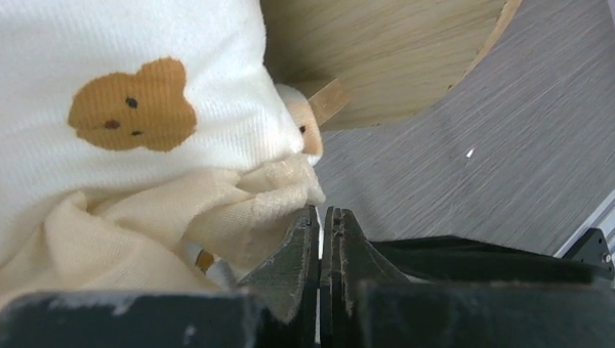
Is pixel <489, 14> nearer to the camera than pixel <227, 247>, or the other way round? Reply in plain English.
Answer:
Pixel <489, 14> is nearer.
Measure pixel <599, 205> to pixel <254, 253>, straight line. Give it in inches. A rough figure will do. Reply in plain English.
Answer:
About 19 inches, straight-line.
Is pixel <114, 66> located more distant from the camera compared to pixel <344, 12>?
Answer:
no
Depth of pixel <599, 205> from the viewer? Give it in inches. A rough figure will do. Reply in plain English.
Answer:
19 inches or so.
What's the z-distance of pixel <254, 253> from the camera? Give it in inches. A rough figure will do. Reply in plain English.
Answer:
It's about 6 inches away.
what depth is pixel <451, 57> at
Give it in inches. A rough figure will do. Reply in plain English.
Answer:
Maybe 5 inches.
